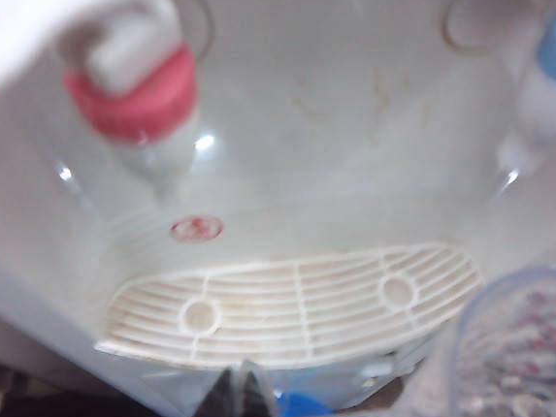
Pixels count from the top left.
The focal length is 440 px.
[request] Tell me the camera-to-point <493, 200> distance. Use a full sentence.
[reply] Point <493, 200> appears at a camera distance of 9.2 inches.
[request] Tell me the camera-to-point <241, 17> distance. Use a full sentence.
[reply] Point <241, 17> appears at a camera distance of 5.0 inches.
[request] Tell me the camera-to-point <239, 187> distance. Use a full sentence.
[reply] Point <239, 187> appears at a camera distance of 7.9 inches.
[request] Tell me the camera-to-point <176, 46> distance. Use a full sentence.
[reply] Point <176, 46> appears at a camera distance of 3.4 inches.
